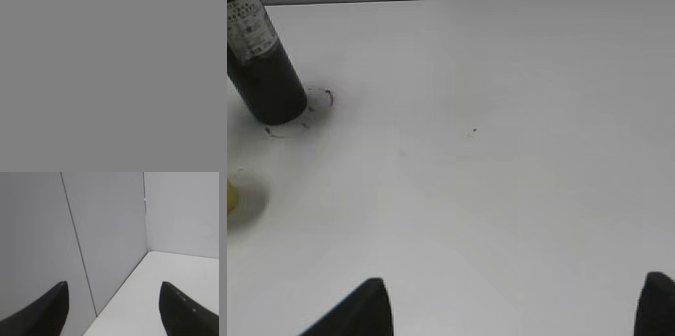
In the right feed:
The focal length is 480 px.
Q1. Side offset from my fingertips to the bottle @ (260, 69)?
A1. 217 millimetres to the left

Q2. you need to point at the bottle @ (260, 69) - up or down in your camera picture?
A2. up

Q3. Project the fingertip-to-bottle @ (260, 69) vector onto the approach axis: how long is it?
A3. 345 millimetres

